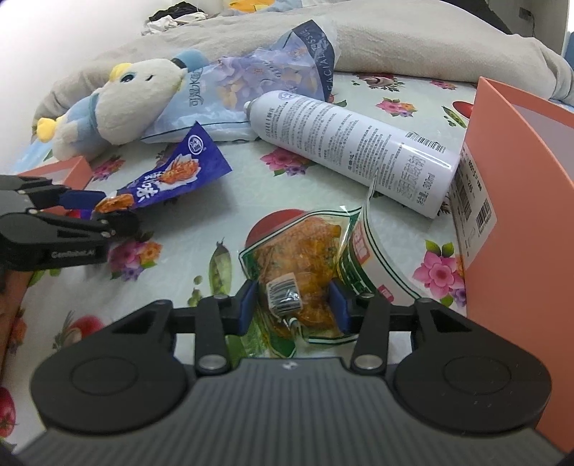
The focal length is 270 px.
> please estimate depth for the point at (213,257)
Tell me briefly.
The point at (213,257) appears at a camera distance of 19.6cm.
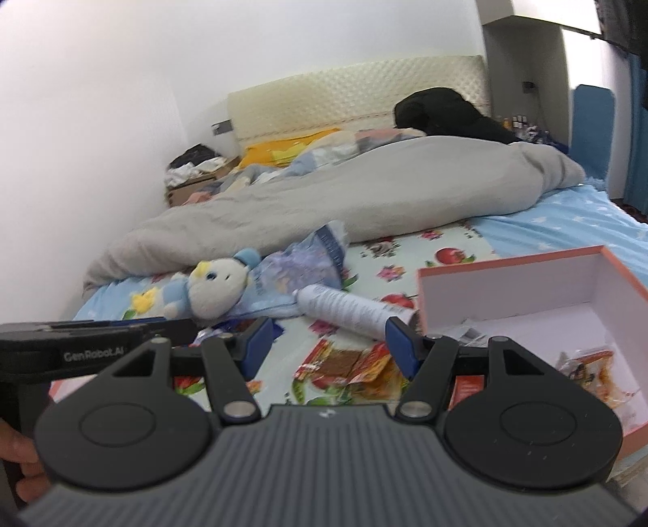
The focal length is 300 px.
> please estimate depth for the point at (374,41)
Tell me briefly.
The point at (374,41) appears at a camera distance of 165.4cm.
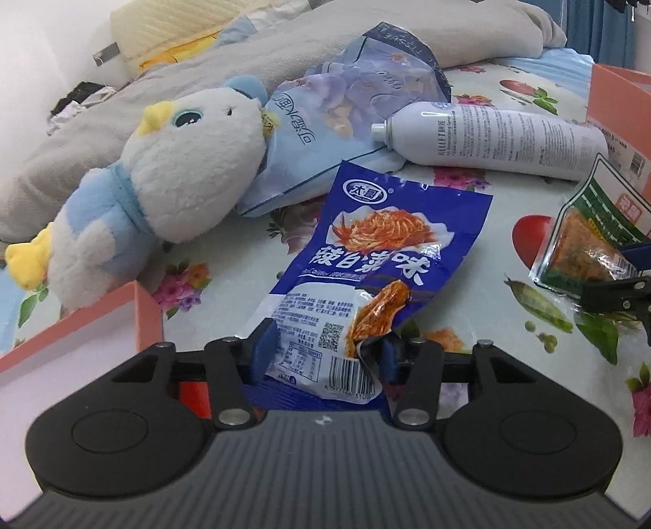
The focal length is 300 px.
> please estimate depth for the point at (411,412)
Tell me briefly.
The point at (411,412) appears at a camera distance of 6.2cm.
